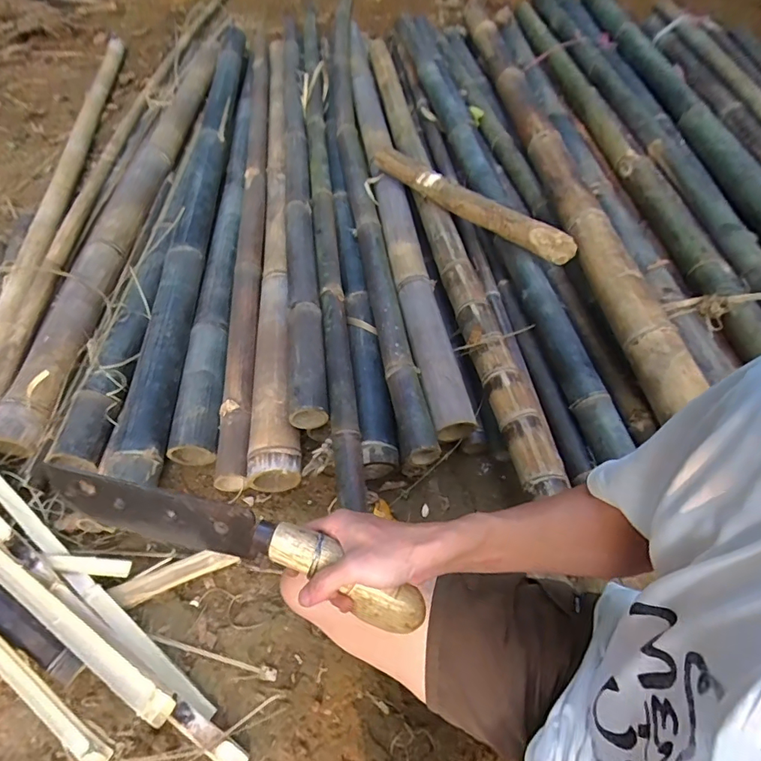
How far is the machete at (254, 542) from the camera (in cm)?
42.8
